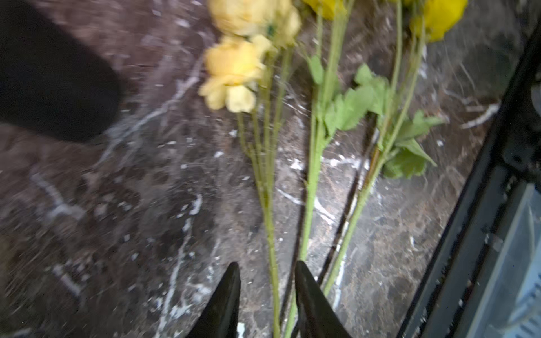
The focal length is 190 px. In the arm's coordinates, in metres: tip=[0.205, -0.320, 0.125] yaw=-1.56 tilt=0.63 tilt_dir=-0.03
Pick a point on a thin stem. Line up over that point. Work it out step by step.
Thin stem: at (271, 222)
Where the gripper would land: (263, 230)
Offset right in the picture ≈ 0.009 m
Offset up in the picture ≈ 0.009 m
Picture right, in the arm's axes = (cos(yaw), sin(yaw)) = (cos(-1.56), sin(-1.56)) = (0.011, -1.000)
Picture up, in the arm's axes = (-sin(yaw), cos(yaw)) = (1.000, 0.011)
Move = offset right × picture right + offset up × picture up = 0.009 × (0.011, -1.000) + 0.009 × (1.000, 0.011) = (0.009, -0.009) m
New position = tip + move = (0.205, -0.320) + (0.009, -0.009) = (0.214, -0.329) m
Distance to move = √(0.009² + (-0.009)²) = 0.013 m
Already lined up (within 0.02 m)? 0.013 < 0.02, so yes
